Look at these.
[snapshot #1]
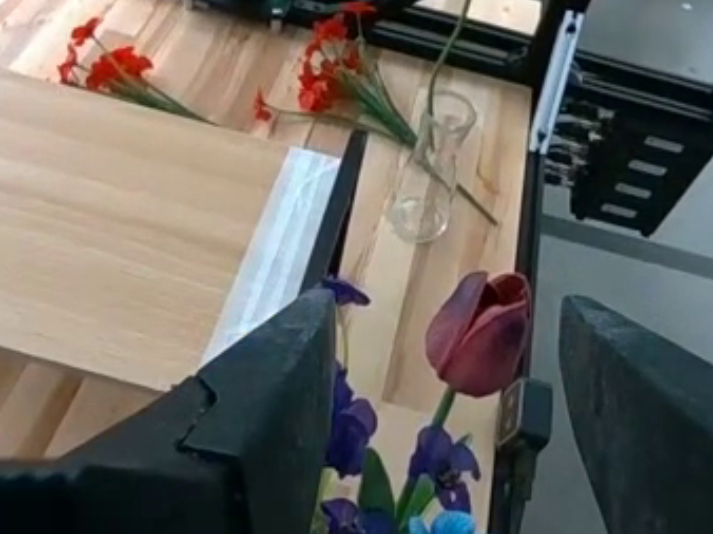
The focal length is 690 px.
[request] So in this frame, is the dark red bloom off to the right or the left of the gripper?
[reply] Right.
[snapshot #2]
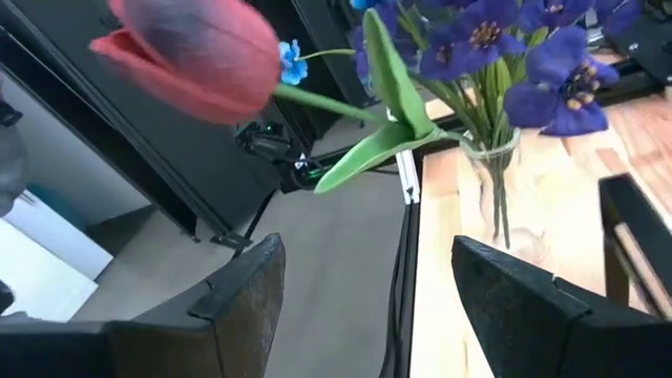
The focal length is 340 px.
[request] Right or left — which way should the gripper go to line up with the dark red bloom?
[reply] Left.
